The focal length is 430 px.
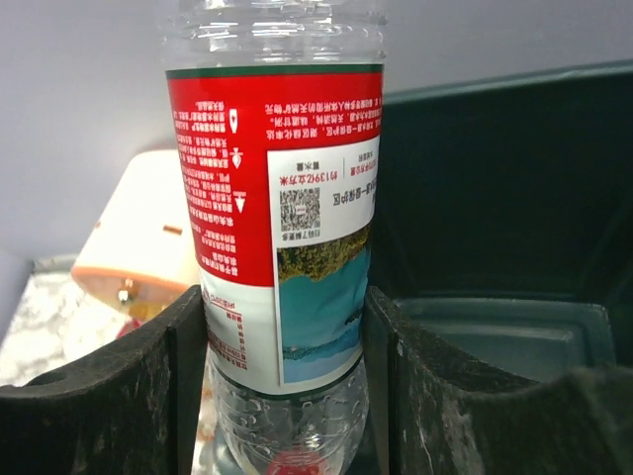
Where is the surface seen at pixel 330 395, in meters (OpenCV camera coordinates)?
(0.004, 0.049, 0.133)

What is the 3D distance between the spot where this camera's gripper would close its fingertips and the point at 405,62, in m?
0.337

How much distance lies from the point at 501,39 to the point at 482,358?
359 mm

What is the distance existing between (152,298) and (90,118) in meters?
0.232

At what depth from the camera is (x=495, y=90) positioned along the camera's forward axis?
11.65 inches

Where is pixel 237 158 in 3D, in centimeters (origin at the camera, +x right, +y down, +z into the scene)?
(-1.8, -1.8, 9.8)

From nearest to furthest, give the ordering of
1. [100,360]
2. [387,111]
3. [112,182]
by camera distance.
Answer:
[100,360]
[387,111]
[112,182]

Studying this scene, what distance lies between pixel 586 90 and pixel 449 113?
86 millimetres

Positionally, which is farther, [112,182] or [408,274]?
[112,182]

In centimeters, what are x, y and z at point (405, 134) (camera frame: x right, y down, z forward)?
(7.0, -8.2, 34.3)

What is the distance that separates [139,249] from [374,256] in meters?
0.260

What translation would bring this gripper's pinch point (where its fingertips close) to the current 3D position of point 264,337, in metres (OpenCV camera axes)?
(-0.003, 0.008, -0.031)

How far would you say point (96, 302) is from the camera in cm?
77.8

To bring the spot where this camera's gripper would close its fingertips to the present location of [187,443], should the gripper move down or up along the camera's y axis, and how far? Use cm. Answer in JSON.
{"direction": "down", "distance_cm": 3.5}

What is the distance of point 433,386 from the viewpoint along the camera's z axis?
0.069 meters

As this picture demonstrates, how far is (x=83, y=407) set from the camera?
5.9 cm

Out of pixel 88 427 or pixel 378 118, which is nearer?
pixel 88 427

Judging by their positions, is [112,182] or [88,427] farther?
[112,182]

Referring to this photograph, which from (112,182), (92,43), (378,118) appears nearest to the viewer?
(378,118)

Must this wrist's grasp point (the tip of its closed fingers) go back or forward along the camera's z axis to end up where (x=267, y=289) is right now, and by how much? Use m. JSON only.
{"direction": "back", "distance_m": 0.037}

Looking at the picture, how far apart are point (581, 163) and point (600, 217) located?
8.1 cm

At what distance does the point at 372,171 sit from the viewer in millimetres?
116

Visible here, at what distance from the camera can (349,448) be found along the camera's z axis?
0.158 metres

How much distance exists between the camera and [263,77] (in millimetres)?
90

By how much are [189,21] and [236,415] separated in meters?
0.116

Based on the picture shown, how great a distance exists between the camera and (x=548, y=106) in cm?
30.0

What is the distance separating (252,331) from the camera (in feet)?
0.387
